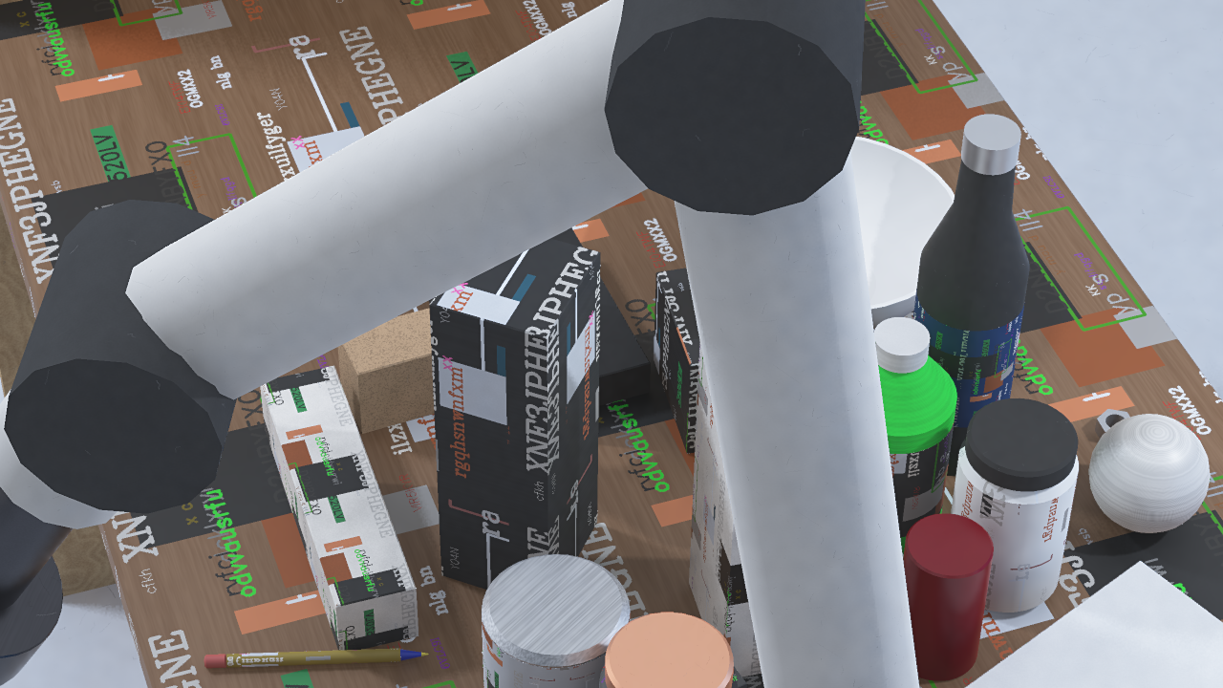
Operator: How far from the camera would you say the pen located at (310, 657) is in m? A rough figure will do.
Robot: 1.5m
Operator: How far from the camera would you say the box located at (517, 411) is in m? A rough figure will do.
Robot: 1.4m
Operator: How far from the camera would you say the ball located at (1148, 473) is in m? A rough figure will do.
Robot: 1.5m
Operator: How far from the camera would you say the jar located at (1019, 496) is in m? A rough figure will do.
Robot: 1.5m
